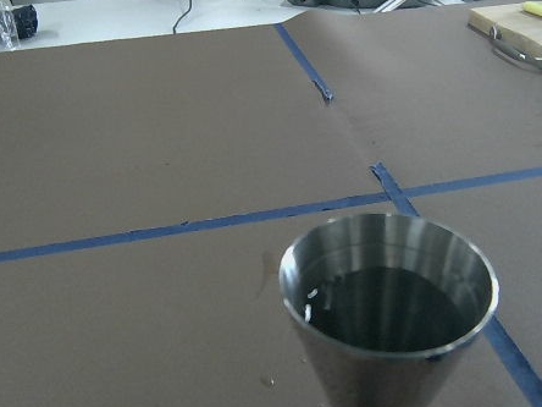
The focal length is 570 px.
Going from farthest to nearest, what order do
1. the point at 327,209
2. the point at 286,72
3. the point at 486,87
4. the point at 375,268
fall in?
1. the point at 286,72
2. the point at 486,87
3. the point at 327,209
4. the point at 375,268

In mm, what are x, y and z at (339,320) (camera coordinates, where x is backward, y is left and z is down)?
(-148, -18, 30)

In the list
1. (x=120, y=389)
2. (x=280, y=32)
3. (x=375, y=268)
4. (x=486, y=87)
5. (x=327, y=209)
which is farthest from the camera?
(x=280, y=32)

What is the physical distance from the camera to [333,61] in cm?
56.8

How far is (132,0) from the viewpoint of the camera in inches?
49.11

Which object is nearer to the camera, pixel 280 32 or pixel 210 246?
pixel 210 246

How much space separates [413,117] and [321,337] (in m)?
0.365

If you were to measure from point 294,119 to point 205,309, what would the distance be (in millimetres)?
221

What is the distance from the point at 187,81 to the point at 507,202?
1.062 ft

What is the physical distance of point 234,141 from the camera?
1.437 ft

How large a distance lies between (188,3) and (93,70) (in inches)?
26.90

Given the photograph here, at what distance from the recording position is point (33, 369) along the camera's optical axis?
263 mm

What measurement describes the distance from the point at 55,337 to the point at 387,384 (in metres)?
0.206

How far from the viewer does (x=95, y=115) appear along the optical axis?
1.617 feet

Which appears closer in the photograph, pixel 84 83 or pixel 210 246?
pixel 210 246

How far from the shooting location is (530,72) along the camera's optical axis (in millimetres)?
515

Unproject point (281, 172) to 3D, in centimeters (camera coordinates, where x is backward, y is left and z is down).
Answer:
(-39.4, -0.7, -2.1)

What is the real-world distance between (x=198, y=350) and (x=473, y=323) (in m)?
0.167

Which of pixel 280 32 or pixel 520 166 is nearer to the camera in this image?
pixel 520 166

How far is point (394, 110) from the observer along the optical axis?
1.526 ft

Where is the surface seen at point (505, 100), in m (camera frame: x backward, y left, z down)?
(-0.468, -0.197, -0.086)

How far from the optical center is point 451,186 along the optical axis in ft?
1.199

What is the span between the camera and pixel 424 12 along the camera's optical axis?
0.695 m
